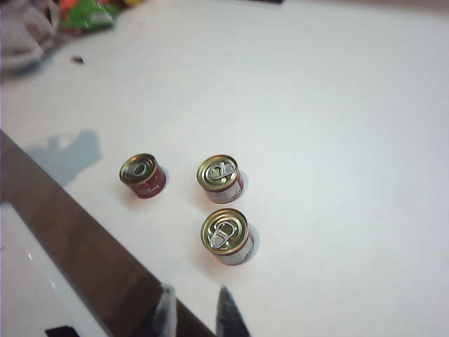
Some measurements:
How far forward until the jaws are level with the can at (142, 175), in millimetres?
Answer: 298
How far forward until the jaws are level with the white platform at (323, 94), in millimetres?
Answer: 413
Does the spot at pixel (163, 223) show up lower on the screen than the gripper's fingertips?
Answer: no
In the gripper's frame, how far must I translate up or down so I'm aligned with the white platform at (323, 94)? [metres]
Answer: 0.078 down
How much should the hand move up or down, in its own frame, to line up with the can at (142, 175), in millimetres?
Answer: 152 down
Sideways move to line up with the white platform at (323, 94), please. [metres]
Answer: 0.145 right
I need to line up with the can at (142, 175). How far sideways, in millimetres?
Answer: 113 left
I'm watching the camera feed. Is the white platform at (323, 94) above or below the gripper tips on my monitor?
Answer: above
